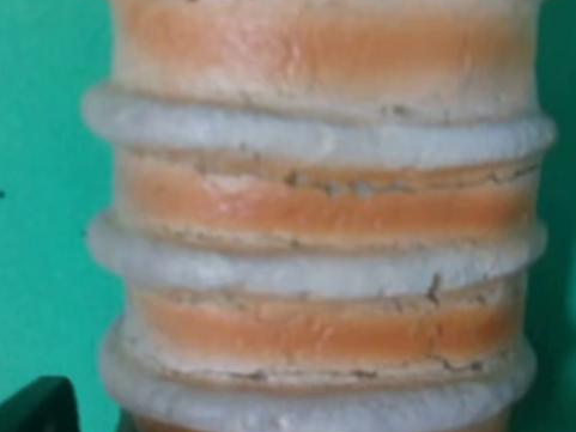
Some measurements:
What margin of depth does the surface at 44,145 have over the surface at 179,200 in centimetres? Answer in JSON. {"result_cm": 3.9}
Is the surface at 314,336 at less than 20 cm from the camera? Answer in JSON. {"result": true}
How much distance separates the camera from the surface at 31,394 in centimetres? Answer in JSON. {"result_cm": 9.9}
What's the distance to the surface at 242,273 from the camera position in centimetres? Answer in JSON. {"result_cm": 8.7}
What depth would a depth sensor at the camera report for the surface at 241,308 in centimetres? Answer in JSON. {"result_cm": 9.0}
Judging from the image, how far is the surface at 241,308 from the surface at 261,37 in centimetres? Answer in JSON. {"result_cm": 3.2}
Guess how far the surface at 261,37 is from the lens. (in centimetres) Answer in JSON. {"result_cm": 8.3}
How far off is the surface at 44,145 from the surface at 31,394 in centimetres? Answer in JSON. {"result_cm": 4.7}
